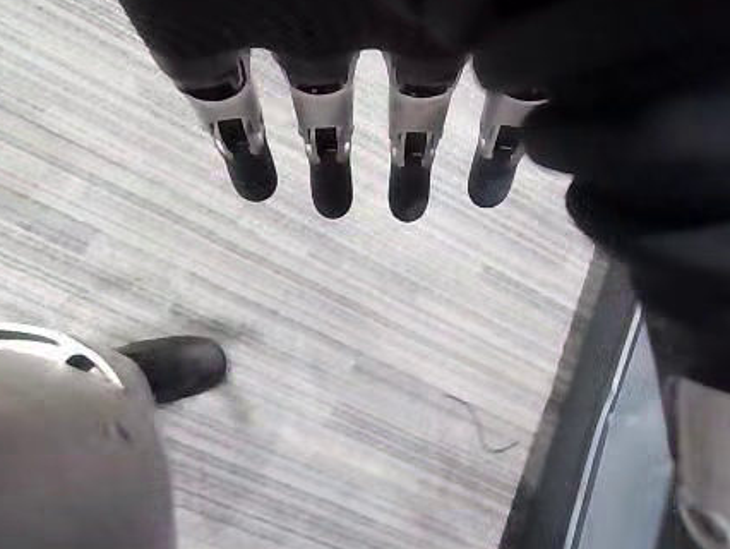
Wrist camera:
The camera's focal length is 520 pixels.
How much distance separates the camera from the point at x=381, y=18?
3.3 inches
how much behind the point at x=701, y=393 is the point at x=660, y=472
17.9 inches
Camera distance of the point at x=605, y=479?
20.0 inches
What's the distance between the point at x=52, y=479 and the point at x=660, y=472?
22.5 inches
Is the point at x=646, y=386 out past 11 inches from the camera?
yes
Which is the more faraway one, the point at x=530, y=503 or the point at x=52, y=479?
the point at x=530, y=503
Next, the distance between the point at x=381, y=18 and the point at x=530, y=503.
24.8 inches
